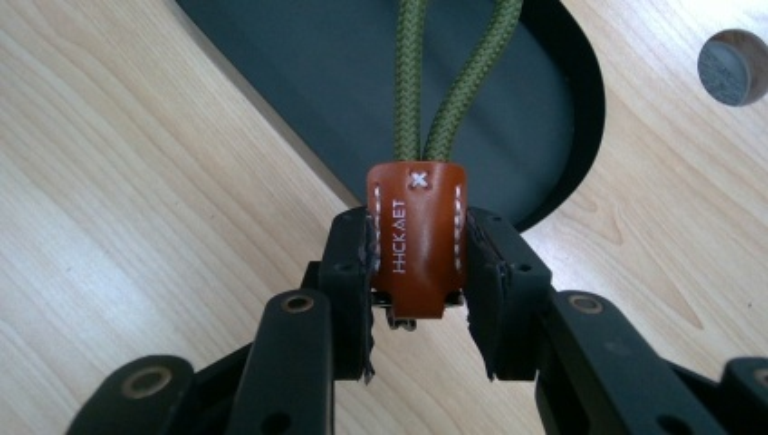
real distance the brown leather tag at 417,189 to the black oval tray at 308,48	17.9 centimeters
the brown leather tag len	3.7 centimeters
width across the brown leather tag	2.1 centimeters
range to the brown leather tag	9.3 centimeters
